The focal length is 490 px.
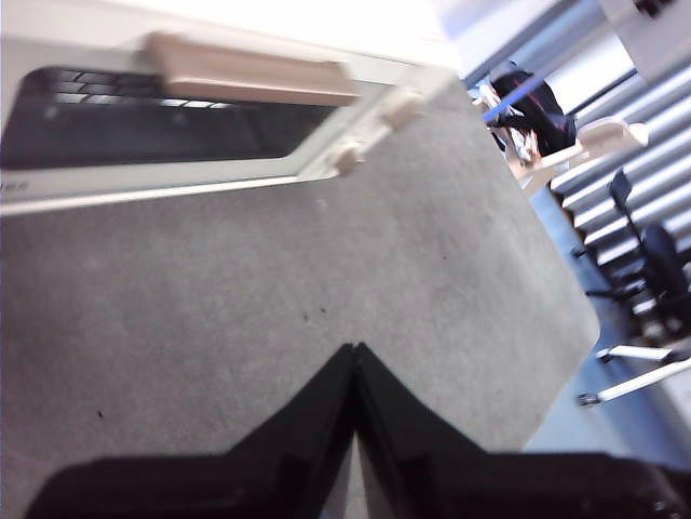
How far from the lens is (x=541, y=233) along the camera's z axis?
915 millimetres

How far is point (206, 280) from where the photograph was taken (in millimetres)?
409

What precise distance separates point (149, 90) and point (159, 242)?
15.8 cm

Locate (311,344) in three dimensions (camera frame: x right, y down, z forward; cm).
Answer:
(-3.9, 7.8, 45.2)

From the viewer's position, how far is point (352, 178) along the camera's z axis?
0.60 m

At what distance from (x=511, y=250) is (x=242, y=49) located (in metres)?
0.64

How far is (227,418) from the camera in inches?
14.56

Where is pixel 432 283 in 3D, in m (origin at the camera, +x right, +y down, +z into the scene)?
(0.100, 0.030, 0.620)

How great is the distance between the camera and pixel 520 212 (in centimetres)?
89.1

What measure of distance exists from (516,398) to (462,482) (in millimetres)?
628

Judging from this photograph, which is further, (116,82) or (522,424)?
(522,424)

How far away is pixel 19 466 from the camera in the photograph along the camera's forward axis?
27.8cm

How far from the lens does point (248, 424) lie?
0.38 meters

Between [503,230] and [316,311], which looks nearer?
[316,311]

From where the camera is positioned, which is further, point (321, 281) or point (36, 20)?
point (321, 281)

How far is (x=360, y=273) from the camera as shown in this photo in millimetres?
539

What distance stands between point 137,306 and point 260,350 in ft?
0.34
